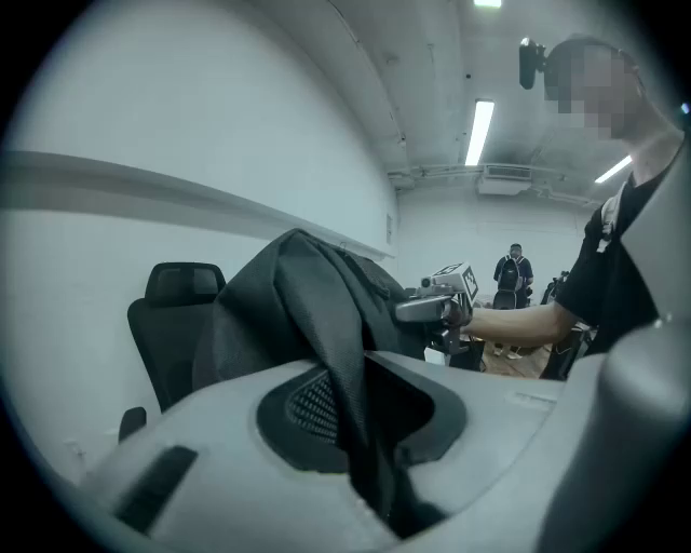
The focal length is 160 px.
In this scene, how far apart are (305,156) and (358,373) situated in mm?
1446

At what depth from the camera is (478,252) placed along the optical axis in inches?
115.53

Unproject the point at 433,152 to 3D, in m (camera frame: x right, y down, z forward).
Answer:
(1.555, -2.220, 2.349)

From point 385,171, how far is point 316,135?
231.2cm

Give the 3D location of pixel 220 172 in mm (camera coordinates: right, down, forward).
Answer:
(-602, -488, 581)

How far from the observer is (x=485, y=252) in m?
2.872

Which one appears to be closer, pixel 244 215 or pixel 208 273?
pixel 208 273

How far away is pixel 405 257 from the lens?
142.51 inches

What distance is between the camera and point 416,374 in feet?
0.232

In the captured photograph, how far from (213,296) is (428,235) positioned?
384.9 centimetres

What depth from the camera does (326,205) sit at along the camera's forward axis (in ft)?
4.465

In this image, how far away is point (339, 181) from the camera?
5.018ft

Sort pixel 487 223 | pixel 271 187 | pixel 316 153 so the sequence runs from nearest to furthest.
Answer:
pixel 271 187, pixel 316 153, pixel 487 223

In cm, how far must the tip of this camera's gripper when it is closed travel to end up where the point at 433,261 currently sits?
375.8

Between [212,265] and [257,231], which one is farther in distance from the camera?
[257,231]

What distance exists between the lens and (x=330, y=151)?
1.371 metres

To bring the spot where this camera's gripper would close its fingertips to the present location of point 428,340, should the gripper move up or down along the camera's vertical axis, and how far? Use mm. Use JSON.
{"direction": "down", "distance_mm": 62}

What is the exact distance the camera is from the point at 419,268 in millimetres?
3465

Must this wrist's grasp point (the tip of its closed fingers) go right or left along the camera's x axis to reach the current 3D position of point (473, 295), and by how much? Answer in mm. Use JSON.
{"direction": "right", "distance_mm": 211}

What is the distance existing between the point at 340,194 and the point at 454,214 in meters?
3.024

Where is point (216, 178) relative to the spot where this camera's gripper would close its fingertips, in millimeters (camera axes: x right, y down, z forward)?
(-616, -500, 459)

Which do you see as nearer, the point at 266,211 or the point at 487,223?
the point at 266,211

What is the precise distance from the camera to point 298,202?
1066 mm

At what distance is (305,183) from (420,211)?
3269 millimetres

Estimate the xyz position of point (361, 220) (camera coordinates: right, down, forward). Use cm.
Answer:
(16.9, -68.0, 198.2)

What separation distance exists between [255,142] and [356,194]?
4.356 feet

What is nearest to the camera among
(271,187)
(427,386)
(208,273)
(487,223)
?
(427,386)
